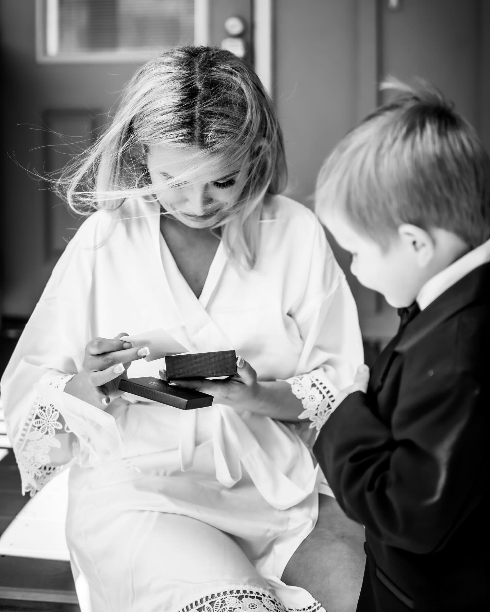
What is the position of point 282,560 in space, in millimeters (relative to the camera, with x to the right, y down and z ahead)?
(72, 484, 1150)

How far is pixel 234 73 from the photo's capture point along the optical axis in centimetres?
122

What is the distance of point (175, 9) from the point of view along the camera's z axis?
266 centimetres

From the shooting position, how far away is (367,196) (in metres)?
0.74

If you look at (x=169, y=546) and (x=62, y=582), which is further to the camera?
(x=62, y=582)

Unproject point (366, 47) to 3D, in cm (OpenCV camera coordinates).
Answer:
(49, -104, 243)

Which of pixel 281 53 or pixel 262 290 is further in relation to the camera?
pixel 281 53

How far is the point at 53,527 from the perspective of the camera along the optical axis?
1.64 meters

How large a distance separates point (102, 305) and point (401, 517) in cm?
81

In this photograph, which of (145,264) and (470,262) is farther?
(145,264)

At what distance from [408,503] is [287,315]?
2.24 ft

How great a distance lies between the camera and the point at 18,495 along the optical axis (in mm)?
1821

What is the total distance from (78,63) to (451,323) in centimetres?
251

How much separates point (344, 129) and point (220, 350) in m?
1.57

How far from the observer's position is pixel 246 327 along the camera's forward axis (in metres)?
1.29

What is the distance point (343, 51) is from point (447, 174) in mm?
1980

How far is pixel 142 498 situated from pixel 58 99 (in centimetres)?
218

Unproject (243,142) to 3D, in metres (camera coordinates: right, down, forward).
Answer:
(0.00, -0.32, 1.20)

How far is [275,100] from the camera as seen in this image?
2.56 meters

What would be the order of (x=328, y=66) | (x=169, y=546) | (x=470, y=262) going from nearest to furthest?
1. (x=470, y=262)
2. (x=169, y=546)
3. (x=328, y=66)

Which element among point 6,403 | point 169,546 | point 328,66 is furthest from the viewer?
point 328,66

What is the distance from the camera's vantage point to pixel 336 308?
1392 mm

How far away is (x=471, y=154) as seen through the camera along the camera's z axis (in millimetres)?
705
